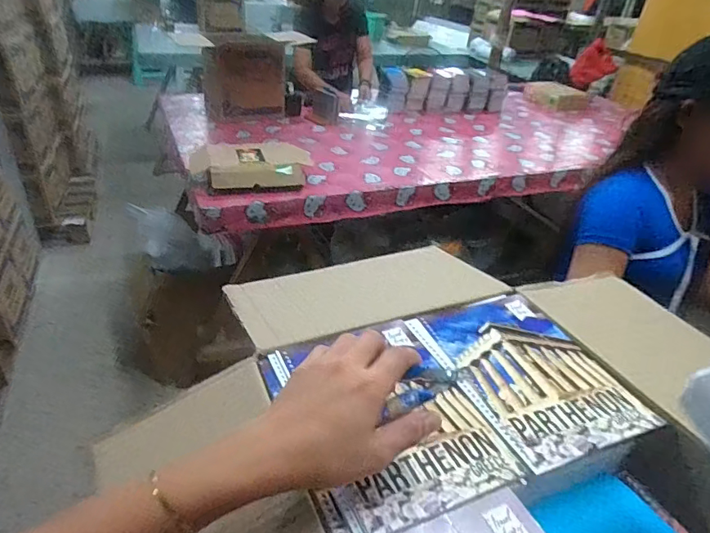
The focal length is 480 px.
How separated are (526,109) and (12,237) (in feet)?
8.616

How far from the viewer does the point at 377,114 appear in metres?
2.343

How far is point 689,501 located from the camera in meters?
0.456

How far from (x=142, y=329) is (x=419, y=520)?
1.713 meters

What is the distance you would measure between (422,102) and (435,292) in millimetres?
2030

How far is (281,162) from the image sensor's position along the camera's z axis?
1566 mm

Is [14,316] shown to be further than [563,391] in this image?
Yes

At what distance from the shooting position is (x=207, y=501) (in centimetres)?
30.1

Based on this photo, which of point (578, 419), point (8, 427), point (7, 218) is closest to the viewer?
point (578, 419)

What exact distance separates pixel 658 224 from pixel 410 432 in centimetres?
84.8

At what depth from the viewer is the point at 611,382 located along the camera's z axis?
19.77 inches

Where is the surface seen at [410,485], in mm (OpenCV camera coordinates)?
(42, 171, 381)

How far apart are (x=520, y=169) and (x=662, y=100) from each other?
941 mm

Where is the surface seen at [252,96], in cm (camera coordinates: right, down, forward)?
(-47.4, -77.7, 217.5)

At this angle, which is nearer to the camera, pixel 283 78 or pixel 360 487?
pixel 360 487

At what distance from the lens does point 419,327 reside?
1.764 feet

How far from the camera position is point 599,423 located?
0.458 meters

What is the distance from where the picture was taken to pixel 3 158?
7.364 ft

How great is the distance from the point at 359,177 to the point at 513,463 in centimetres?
136.2

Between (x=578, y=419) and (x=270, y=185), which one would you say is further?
(x=270, y=185)

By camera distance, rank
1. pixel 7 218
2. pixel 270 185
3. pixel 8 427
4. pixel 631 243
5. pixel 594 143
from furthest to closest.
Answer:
pixel 594 143, pixel 7 218, pixel 8 427, pixel 270 185, pixel 631 243

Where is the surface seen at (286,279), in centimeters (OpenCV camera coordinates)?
(-9.5, 1.7, 65.7)

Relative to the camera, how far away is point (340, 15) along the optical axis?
248.8 cm
